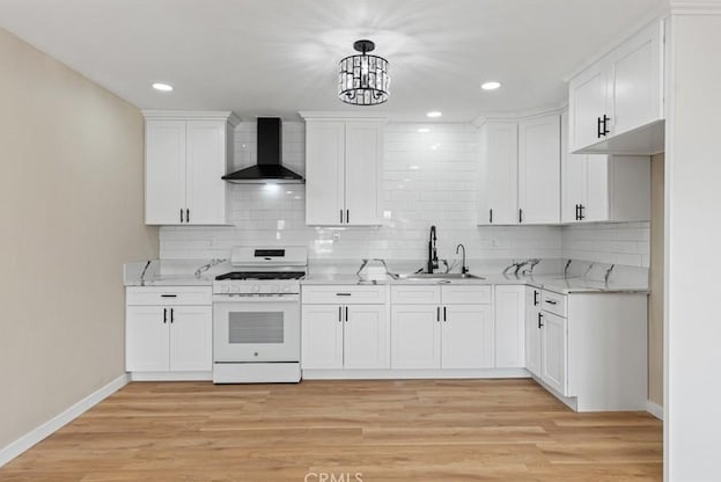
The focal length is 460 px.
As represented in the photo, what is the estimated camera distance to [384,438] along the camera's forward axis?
2989mm

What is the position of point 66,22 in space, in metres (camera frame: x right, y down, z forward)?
(-1.67, -1.24, 2.59)

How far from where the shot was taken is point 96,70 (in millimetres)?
3325

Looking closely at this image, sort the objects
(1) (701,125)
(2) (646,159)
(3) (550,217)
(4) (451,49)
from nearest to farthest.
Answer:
1. (1) (701,125)
2. (4) (451,49)
3. (2) (646,159)
4. (3) (550,217)

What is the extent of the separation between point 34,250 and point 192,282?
56.1 inches

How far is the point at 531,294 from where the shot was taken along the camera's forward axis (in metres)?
4.07

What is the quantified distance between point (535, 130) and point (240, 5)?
9.93 ft

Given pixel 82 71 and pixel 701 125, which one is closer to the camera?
pixel 701 125

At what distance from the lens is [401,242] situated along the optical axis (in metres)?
4.81

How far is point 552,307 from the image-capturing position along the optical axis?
367 cm

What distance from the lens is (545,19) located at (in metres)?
2.54

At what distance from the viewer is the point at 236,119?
459cm

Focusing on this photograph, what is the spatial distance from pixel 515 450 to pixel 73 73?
13.1 ft

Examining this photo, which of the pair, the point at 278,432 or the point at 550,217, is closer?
the point at 278,432

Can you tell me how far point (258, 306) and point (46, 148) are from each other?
6.56 feet

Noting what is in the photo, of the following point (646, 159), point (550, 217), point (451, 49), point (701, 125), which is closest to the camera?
point (701, 125)

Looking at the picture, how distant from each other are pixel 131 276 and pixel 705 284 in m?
4.28

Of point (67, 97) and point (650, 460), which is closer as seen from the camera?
point (650, 460)

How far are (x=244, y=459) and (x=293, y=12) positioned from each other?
2.58 m

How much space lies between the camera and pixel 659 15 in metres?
2.41

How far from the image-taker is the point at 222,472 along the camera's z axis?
2580 mm

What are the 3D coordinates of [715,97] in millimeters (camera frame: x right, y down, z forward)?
(1810, -728, 2323)

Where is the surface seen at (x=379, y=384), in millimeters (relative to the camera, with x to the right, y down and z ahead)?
(167, 1288, 4097)
